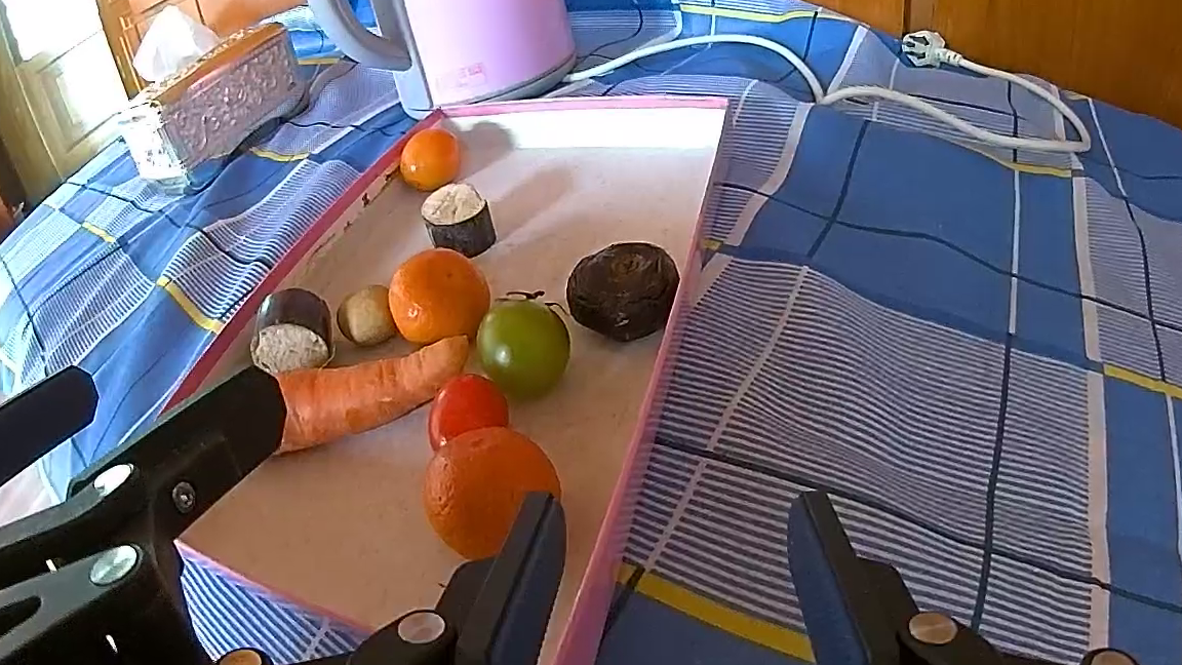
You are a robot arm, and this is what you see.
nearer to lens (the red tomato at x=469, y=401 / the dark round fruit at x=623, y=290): the red tomato
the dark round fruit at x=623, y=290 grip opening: 4.0 cm
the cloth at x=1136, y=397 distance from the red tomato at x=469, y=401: 25.5 cm
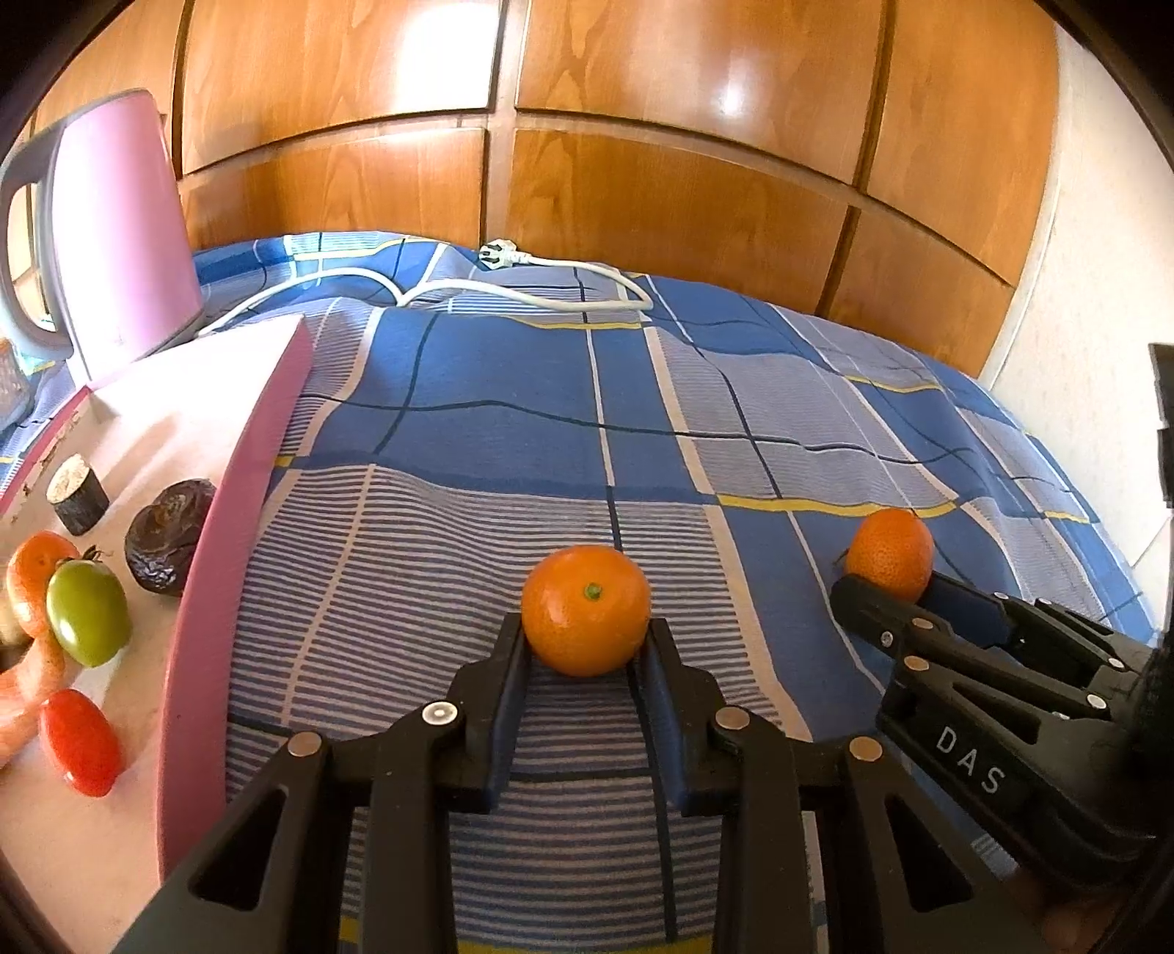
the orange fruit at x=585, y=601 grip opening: 3.1 cm
